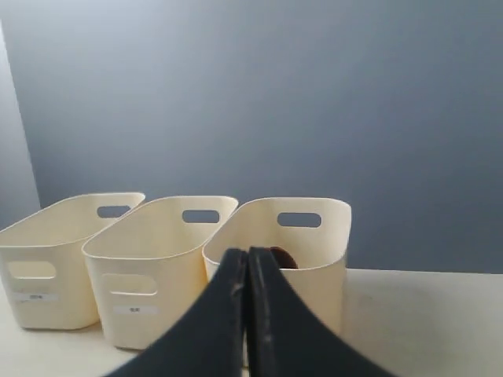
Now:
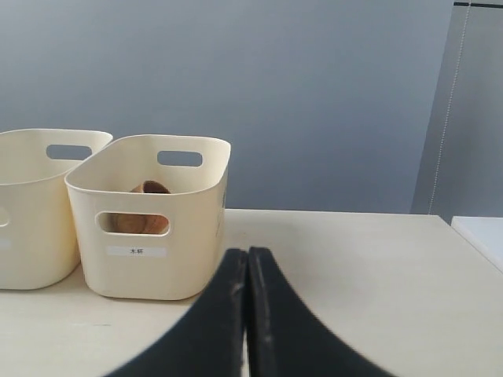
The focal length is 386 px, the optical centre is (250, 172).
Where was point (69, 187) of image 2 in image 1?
[206, 260]
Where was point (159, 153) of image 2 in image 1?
[279, 215]
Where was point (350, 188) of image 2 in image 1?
[488, 239]
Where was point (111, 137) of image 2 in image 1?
[236, 202]
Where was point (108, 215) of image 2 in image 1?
hidden
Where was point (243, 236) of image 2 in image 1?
[369, 301]
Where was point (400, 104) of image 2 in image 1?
out of view
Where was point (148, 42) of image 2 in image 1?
[264, 106]
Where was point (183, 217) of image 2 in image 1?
[310, 291]
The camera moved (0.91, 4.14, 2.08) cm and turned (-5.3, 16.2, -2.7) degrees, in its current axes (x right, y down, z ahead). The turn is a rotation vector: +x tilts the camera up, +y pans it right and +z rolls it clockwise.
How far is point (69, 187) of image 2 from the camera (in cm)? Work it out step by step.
In image 1: (206, 260)
Lens distortion: small
Corrected for the turn = (206, 260) rotated by (5.3, -16.2, 2.7) degrees = (87, 223)
Disparity in y = 223 - 187 = 36 px
Pixels from centre = 223 - 172 = 51 px
Depth = (focal length * move down - pixels from centre * move ahead) / disparity = (386 * 4.14 - 51 * 2.08) / 36 = (1598.04 - 106.08) / 36 = 1491.96 / 36 = 41.4 cm
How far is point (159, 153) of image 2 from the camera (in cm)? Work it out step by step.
In image 1: (279, 215)
Lens distortion: small
Corrected for the turn = (279, 215) rotated by (5.3, -16.2, 2.7) degrees = (167, 178)
Disparity in y = 178 - 153 = 25 px
Pixels from centre = 178 - 172 = 6 px
Depth = (focal length * move down - pixels from centre * move ahead) / disparity = (386 * 4.14 - 6 * 2.08) / 25 = (1598.04 - 12.48) / 25 = 1585.56 / 25 = 63.4 cm
